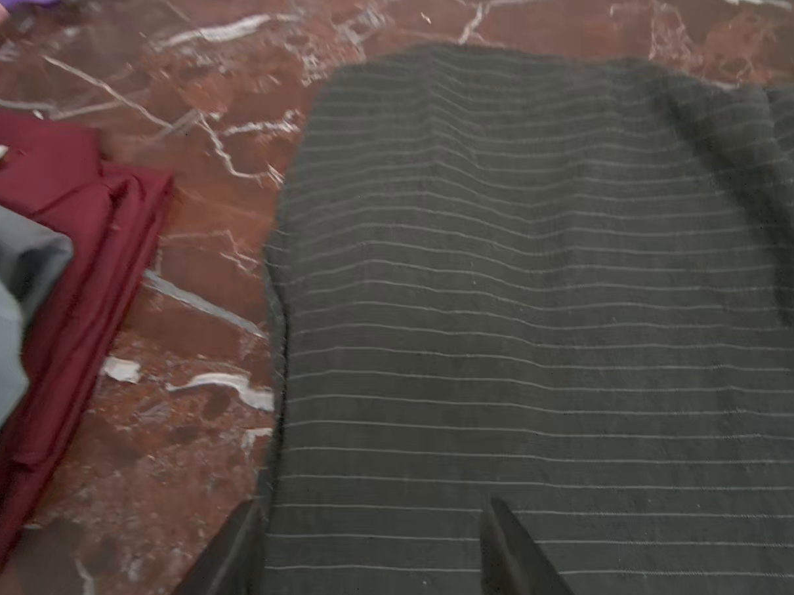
the striped cloth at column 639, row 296 along-axis offset from fingertips (centimeters) = 16.6
lateral move to align with the striped cloth (centimeters; positive means left) = -16.2
